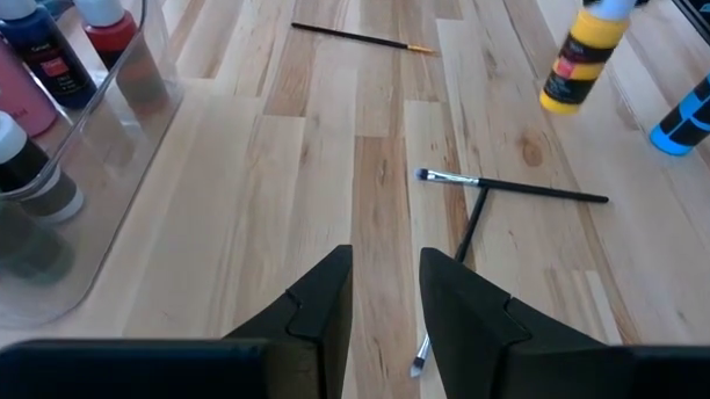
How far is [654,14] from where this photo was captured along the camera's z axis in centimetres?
46.4

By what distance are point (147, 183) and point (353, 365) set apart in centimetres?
20.3

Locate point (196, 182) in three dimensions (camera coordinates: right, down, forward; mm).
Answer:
(-122, -13, 288)

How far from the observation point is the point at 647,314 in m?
0.25

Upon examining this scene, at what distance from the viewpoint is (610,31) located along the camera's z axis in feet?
0.84

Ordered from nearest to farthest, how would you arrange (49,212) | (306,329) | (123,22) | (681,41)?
(306,329), (49,212), (123,22), (681,41)

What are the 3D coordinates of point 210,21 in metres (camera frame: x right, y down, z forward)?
(-0.157, -0.194, 0.410)

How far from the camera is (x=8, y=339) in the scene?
21.8cm

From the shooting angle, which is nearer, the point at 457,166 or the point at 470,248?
the point at 470,248

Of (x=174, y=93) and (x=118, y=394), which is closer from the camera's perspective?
(x=118, y=394)

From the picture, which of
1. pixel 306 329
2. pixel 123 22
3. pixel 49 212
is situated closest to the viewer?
pixel 306 329

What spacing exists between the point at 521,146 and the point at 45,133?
39.9 cm

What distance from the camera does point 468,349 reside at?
72 mm

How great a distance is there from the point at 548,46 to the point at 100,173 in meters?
0.45

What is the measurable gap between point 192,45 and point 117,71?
6.76 inches

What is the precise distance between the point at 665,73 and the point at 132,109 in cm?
51.6

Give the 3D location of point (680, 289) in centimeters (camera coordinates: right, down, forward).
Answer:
(22.7, 6.3, 25.7)

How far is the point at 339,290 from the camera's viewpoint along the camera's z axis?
0.250 feet

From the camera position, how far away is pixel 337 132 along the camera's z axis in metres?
0.33

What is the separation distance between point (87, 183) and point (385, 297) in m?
0.24

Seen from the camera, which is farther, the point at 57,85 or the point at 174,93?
the point at 174,93

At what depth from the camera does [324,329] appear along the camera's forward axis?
0.201ft

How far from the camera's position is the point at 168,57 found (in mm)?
344
